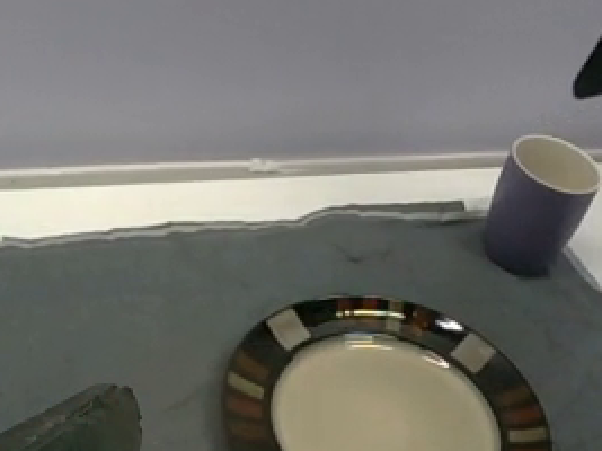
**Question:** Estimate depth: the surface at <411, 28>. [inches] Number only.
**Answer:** 31.2

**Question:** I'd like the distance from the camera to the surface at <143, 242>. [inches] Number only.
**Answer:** 27.0

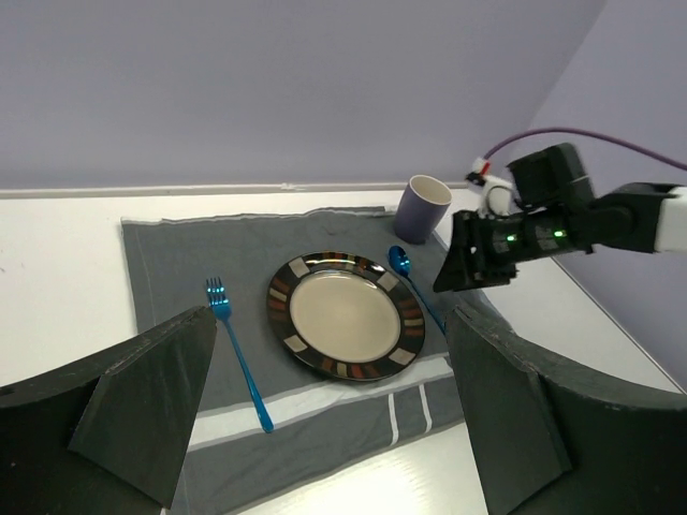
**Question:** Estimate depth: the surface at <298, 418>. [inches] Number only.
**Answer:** 18.2

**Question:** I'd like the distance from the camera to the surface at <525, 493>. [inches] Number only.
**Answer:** 3.4

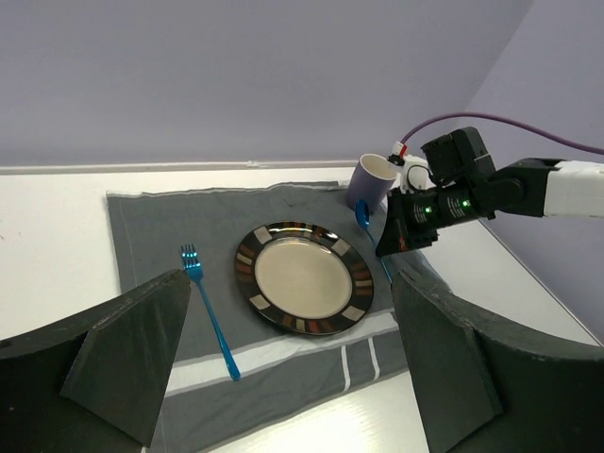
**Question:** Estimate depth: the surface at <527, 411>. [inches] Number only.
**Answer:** 2.4

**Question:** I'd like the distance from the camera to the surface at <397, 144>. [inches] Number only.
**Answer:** 22.4

